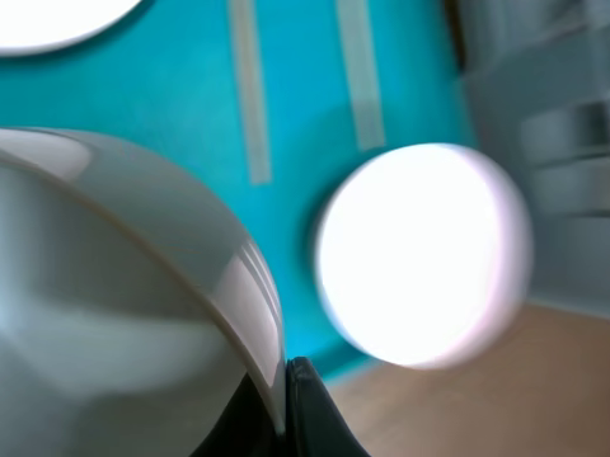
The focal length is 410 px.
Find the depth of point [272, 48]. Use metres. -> 0.243 m
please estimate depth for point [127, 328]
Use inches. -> 5.2 in
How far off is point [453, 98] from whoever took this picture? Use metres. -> 0.280 m
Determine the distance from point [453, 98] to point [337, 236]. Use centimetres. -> 14.0 cm
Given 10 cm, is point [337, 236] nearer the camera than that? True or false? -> false
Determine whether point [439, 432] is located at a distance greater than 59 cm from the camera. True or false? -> false
